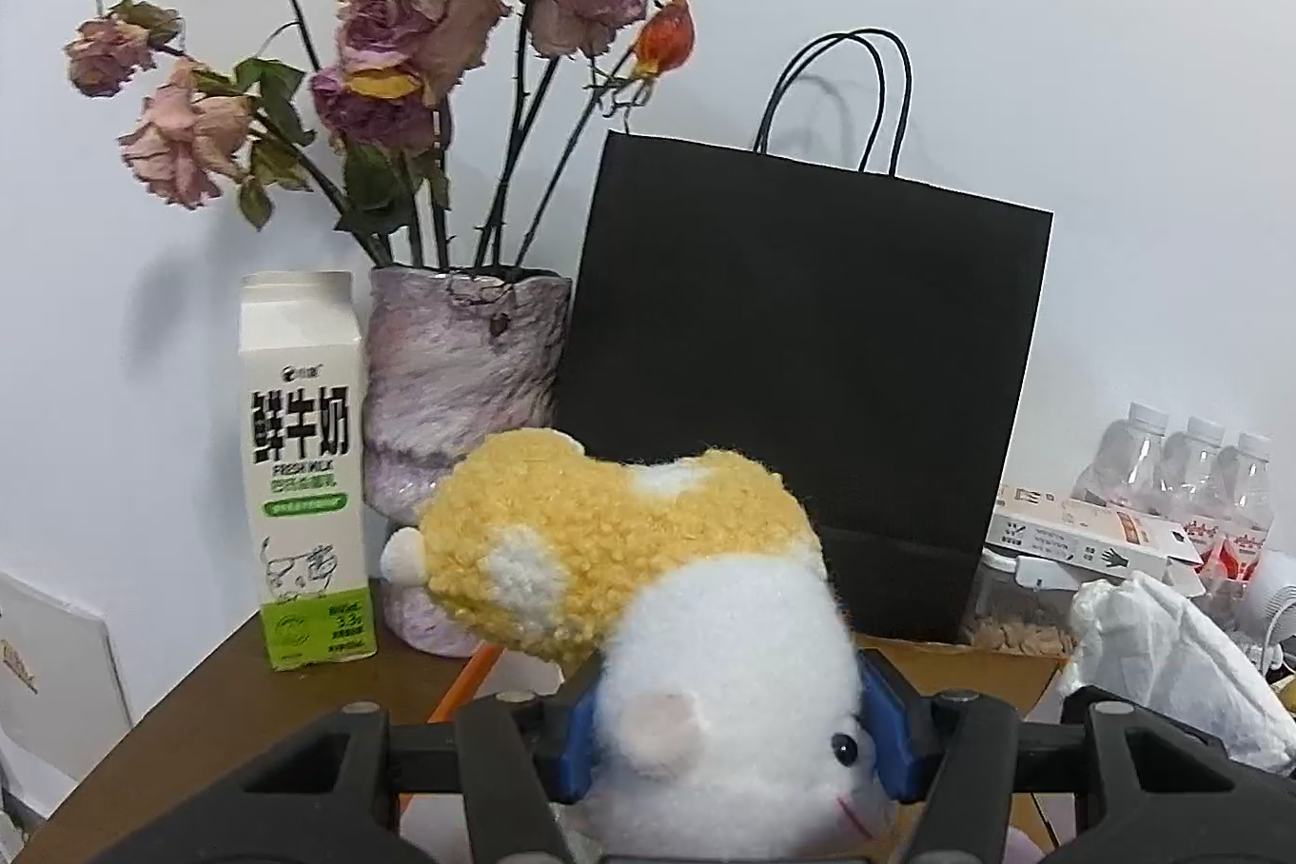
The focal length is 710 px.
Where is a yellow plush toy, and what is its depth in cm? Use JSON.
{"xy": [540, 540], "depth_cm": 14.6}
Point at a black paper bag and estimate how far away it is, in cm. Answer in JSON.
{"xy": [835, 325], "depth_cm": 37.0}
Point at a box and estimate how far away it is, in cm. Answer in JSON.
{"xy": [1036, 522], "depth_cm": 40.3}
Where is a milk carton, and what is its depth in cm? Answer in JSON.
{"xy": [302, 343], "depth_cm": 32.5}
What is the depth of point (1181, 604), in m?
0.155
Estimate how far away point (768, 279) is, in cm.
36.6
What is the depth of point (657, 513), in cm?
15.3
